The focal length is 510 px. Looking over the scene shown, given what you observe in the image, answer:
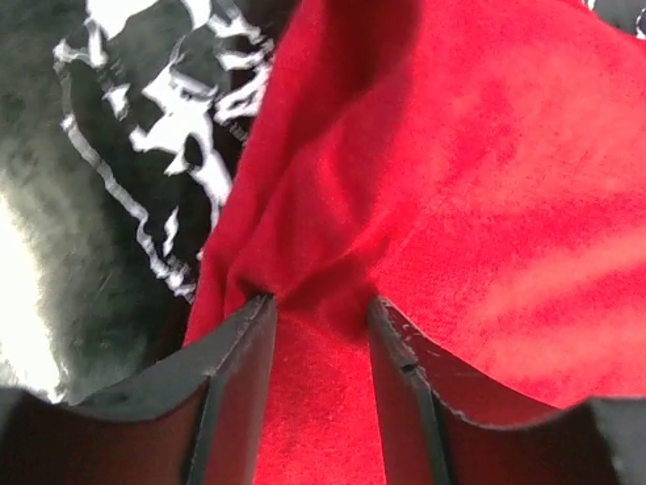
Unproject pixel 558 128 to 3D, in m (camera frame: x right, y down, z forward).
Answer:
(0.076, -0.037, 0.164)

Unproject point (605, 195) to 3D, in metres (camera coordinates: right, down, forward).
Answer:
(0.101, -0.017, 0.182)

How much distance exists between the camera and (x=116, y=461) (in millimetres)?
49

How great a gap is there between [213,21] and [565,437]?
12.3 centimetres

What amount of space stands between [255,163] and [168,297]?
46mm

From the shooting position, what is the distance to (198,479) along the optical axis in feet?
0.240

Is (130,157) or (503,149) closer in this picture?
(130,157)

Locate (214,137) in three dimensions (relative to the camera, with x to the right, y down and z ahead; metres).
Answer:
(-0.029, -0.028, 0.137)

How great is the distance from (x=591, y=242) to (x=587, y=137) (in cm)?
4.0

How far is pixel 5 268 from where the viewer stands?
0.420 feet

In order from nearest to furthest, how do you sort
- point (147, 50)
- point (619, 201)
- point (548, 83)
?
point (147, 50), point (548, 83), point (619, 201)

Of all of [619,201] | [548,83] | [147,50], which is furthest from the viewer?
[619,201]

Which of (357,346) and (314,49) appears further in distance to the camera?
(357,346)

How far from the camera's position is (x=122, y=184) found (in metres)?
0.132

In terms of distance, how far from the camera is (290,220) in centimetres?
14.2

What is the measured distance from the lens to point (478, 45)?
0.143m

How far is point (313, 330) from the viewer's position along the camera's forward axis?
0.155 meters

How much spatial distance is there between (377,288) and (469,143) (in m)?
0.051

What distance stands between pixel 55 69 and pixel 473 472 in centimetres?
12.1

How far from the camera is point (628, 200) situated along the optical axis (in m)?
0.187

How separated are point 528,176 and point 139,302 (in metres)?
0.127

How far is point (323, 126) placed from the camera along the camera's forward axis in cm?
14.2

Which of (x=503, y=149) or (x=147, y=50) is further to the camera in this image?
(x=503, y=149)
